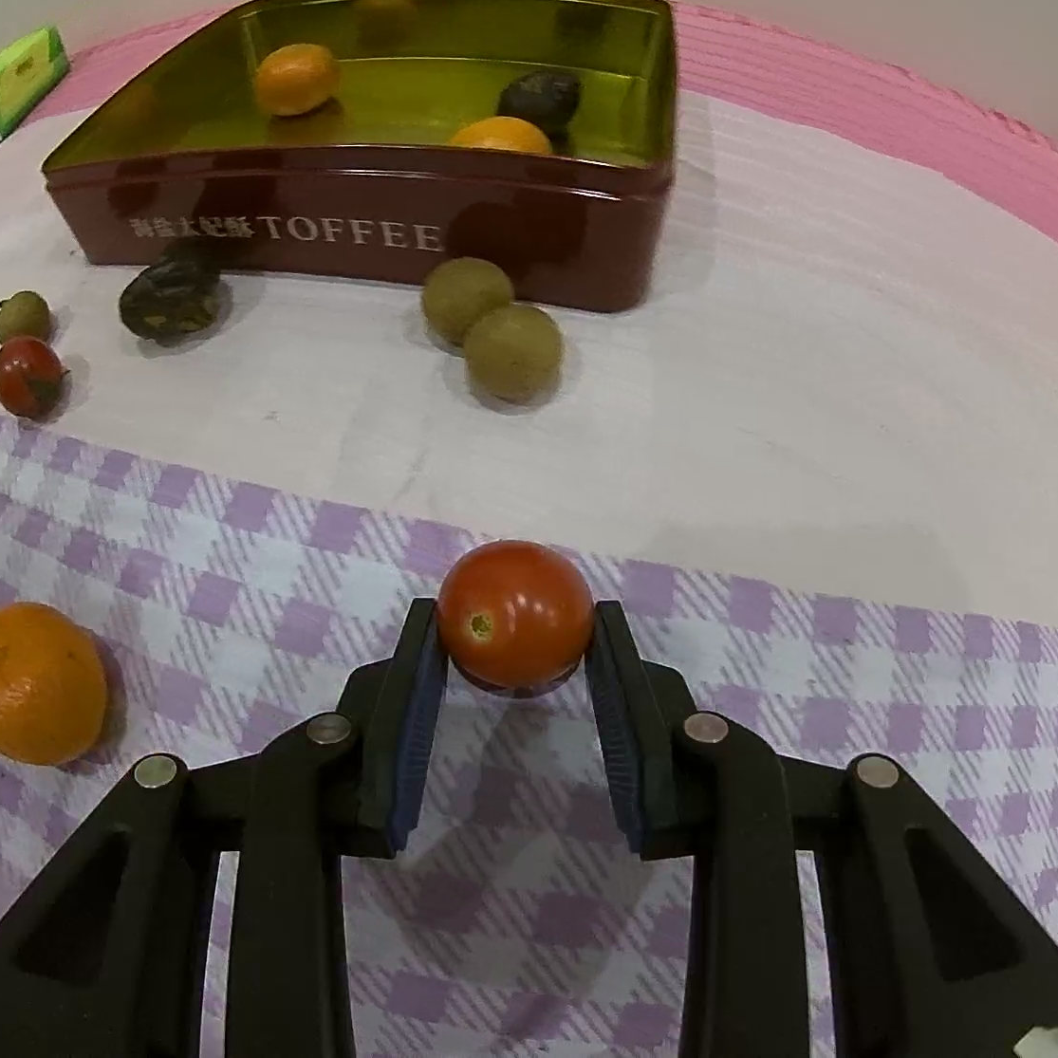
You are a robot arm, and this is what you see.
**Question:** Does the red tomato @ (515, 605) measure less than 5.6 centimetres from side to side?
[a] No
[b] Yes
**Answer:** [b]

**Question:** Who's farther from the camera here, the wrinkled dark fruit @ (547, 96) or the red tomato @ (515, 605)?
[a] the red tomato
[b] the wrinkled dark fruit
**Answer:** [b]

